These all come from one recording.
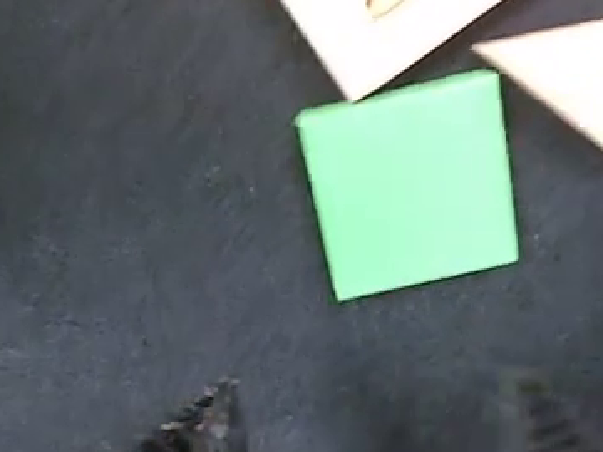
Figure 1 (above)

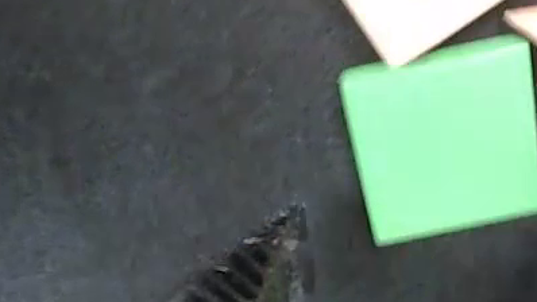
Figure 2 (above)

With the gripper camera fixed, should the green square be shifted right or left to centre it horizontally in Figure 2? Left.
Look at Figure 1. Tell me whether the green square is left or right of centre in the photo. Right.
